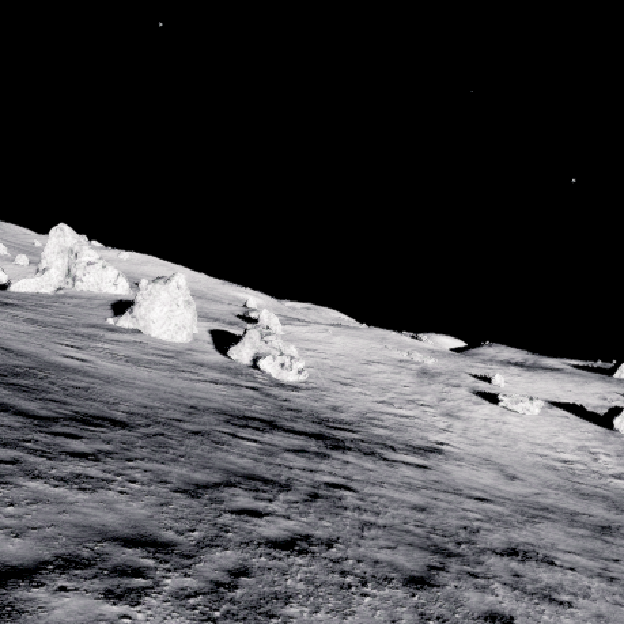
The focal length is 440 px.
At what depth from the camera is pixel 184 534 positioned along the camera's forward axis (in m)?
5.77

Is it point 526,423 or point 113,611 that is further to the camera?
point 526,423

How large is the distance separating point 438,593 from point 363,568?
118cm

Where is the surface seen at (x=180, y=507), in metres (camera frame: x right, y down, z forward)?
(-2.13, 3.18, 6.62)

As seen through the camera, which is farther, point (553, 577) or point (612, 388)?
point (612, 388)

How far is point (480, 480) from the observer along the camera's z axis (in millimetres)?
16545

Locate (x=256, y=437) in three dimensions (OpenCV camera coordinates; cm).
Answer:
(-174, 394, 1306)

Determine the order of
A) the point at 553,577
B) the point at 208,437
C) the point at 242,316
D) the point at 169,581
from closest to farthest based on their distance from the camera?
the point at 169,581
the point at 553,577
the point at 208,437
the point at 242,316

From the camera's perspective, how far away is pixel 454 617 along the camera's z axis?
5.75m

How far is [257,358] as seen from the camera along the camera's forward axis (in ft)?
88.4

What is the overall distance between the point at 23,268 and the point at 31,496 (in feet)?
210

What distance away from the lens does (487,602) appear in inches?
255

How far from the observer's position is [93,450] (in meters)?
7.97

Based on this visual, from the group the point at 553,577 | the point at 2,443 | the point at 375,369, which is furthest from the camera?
the point at 375,369

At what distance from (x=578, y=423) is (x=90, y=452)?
40.2m

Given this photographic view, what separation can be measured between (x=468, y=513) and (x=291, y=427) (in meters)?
6.83

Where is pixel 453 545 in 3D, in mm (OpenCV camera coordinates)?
(2892, 4841, 8606)

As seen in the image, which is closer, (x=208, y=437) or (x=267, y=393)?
(x=208, y=437)

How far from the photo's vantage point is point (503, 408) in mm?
36319

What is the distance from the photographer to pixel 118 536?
5.21 metres

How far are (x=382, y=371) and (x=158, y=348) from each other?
20456mm

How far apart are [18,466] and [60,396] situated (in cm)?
531

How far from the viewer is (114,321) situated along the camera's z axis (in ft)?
98.2
